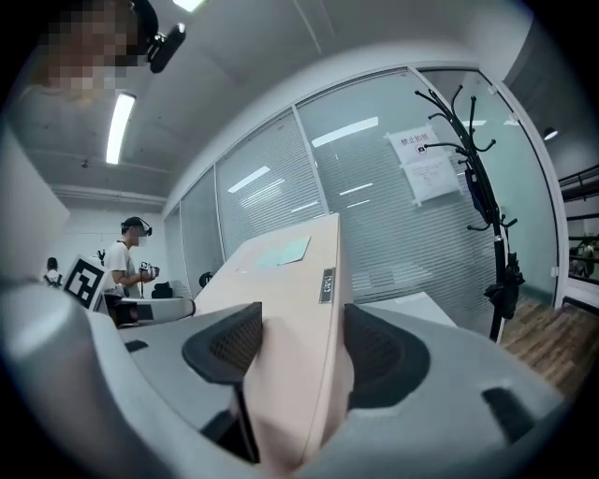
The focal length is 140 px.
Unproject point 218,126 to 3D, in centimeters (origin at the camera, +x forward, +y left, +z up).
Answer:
(148.2, 112.9, 148.7)

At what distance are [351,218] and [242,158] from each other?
1.166m

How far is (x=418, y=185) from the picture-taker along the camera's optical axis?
0.629 meters

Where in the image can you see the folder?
(299, 281)

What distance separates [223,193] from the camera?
4.412 feet

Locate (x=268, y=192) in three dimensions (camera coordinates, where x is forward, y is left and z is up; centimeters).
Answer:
(107.8, 26.1, 34.2)

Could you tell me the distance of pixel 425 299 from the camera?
53.1 cm

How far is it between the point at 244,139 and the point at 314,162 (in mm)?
874

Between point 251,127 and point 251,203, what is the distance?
83.0 centimetres

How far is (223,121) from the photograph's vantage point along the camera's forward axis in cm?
144.6

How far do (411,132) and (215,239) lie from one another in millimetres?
1894

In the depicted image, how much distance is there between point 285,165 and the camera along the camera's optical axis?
1.008 m

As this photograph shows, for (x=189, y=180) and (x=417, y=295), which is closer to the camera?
(x=417, y=295)

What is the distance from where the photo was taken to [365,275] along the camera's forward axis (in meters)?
0.781

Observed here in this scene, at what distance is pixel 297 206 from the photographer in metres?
0.966

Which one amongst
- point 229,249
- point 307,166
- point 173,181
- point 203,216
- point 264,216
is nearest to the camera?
point 307,166

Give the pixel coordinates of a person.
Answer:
(126,257)

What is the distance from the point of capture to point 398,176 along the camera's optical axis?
687mm

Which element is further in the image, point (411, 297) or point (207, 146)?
point (207, 146)
